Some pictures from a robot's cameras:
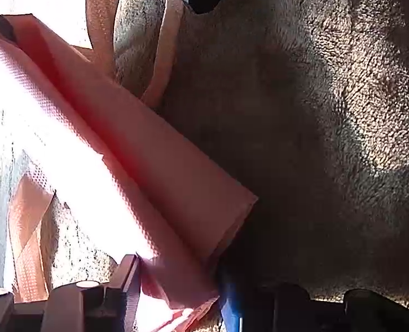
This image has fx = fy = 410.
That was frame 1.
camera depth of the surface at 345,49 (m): 0.13
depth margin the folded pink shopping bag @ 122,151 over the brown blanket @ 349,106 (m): 0.02
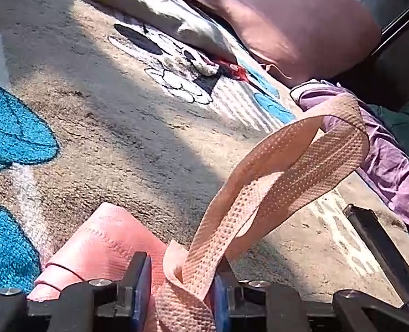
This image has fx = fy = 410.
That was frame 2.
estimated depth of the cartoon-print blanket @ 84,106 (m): 0.26
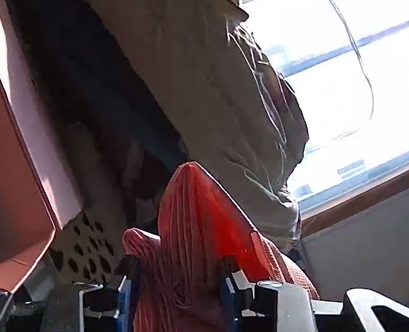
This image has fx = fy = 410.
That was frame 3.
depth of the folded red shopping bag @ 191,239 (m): 0.13
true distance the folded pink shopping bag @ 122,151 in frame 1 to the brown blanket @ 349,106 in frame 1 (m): 0.08
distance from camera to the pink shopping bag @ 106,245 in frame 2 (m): 0.15
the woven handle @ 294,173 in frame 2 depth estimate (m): 0.15
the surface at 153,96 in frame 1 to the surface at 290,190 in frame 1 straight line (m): 0.08
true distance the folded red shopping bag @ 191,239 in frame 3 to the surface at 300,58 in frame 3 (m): 1.96
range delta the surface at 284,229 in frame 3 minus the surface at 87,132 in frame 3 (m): 0.11
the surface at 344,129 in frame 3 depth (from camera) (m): 2.00
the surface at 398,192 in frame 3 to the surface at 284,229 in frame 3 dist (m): 1.51
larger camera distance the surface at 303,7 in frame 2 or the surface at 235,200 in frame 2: surface at 303,7 in frame 2
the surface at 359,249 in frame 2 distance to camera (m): 0.40
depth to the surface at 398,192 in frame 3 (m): 2.00
